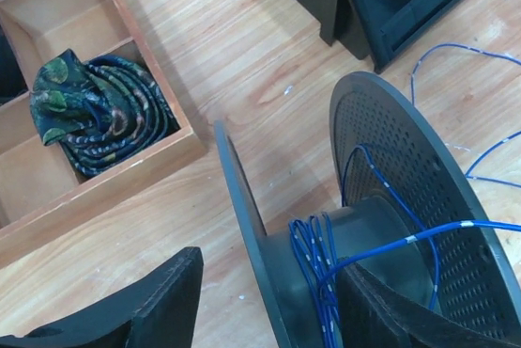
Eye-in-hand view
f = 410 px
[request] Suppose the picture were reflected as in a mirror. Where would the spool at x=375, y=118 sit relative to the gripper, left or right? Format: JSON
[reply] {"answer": "left"}
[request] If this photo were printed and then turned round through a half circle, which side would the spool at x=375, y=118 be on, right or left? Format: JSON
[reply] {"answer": "left"}
